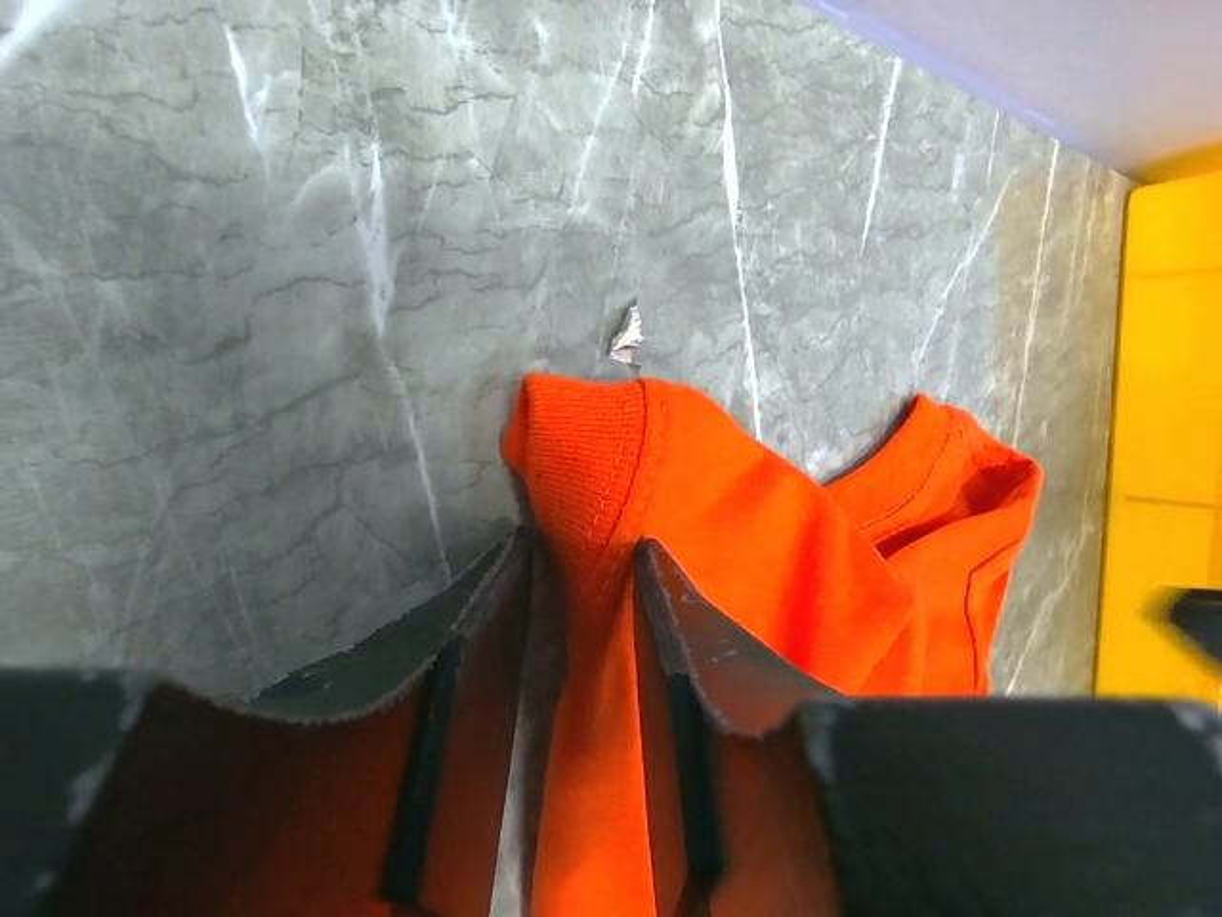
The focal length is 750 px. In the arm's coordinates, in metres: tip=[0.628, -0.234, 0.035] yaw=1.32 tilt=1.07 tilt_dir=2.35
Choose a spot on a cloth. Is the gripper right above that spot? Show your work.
Cloth: pixel (871, 577)
Where the gripper would land: (578, 552)
Offset right in the picture ≈ 0.080 m
Offset up in the picture ≈ -0.011 m
Picture right, in the arm's axes = (cos(yaw), sin(yaw)) = (cos(1.32), sin(1.32)) = (0.248, 0.969)
Picture up, in the arm's axes = (-sin(yaw), cos(yaw)) = (-0.969, 0.248)
Move = offset right · picture right + offset up · picture up = 0.080 · (0.248, 0.969) + (-0.011) · (-0.969, 0.248) = (0.030, 0.075) m
Target = tip + move = (0.628, -0.234) + (0.030, 0.075) = (0.658, -0.159) m
Length of the move = √(0.030² + 0.075²) = 0.081 m
Lined up (within 0.02 m)? 0.081 ≥ 0.02, so no
